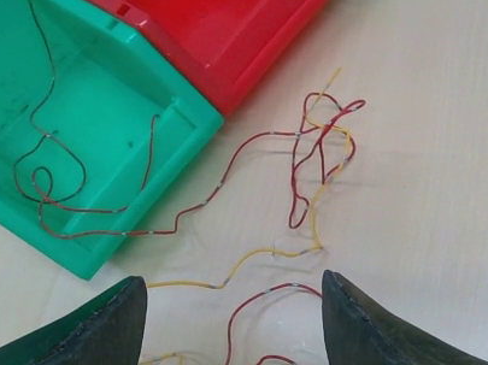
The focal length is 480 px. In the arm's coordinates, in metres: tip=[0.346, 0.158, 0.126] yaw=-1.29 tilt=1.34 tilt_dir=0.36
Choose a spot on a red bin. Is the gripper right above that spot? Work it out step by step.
Red bin: pixel (221, 0)
Going straight down, the gripper lands at: (305, 347)
Gap right in the picture ≈ -0.043 m
Gap up in the picture ≈ 0.242 m
Picture right, in the arm's axes = (cos(yaw), sin(yaw)) = (cos(-1.29), sin(-1.29)) = (0.277, -0.961)
Picture up, in the arm's axes = (-sin(yaw), cos(yaw)) = (0.961, 0.277)
Move = gap right * picture right + gap up * picture up = -0.043 * (0.277, -0.961) + 0.242 * (0.961, 0.277) = (0.221, 0.108) m
Target = tip + move = (0.346, 0.158) + (0.221, 0.108) = (0.567, 0.266) m
Distance to move = sqrt(0.221^2 + 0.108^2) = 0.246 m
Lined up (within 0.02 m)? 0.246 >= 0.02, so no
